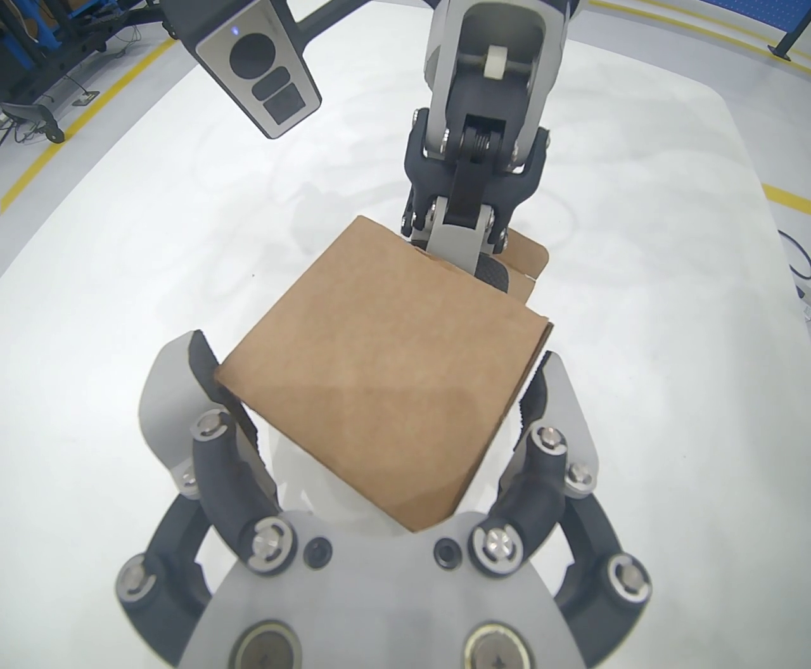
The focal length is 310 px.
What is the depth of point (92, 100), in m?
1.359
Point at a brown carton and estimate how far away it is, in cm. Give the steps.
Pixel: (389, 363)
Edges: (314, 264), (505, 412)
Size in the image = √((505 - 314)² + (412 - 264)²) = 242 px
Actual size ≈ 8.2 cm
Depth = focal length × actual size / size in the image = 310 × 8.2 / 242 = 10.5 cm
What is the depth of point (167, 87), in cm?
136.0
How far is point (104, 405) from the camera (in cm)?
16.6
